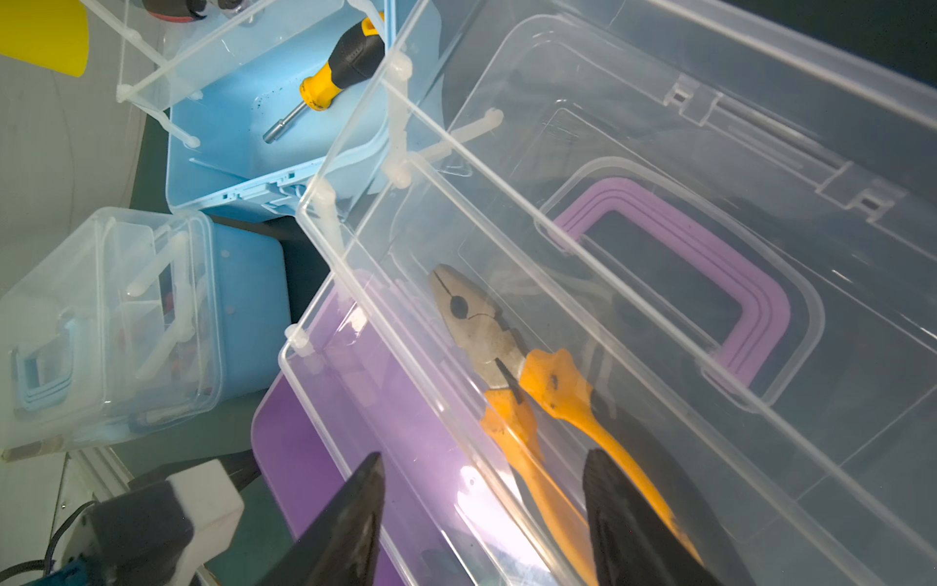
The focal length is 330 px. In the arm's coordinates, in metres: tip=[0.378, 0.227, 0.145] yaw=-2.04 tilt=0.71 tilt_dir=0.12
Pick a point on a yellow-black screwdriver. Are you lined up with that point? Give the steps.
Yellow-black screwdriver: pixel (345, 66)
Going straight down, the gripper lands at: (561, 394)
Gap right in the picture ≈ -0.171 m
Gap up in the picture ≈ 0.249 m
Picture right, in the arm's axes = (cos(yaw), sin(yaw)) = (cos(-2.04), sin(-2.04)) = (-0.452, -0.892)
Picture up, in the arm's axes = (-sin(yaw), cos(yaw)) = (0.892, -0.452)
Move = gap right × picture right + gap up × picture up = -0.171 × (-0.452, -0.892) + 0.249 × (0.892, -0.452) = (0.299, 0.040) m
Goal = tip + move = (0.378, 0.227) + (0.299, 0.040) = (0.677, 0.267) m
Length of the move = √(0.299² + 0.040²) = 0.302 m
Lined up (within 0.02 m)? 0.302 ≥ 0.02, so no
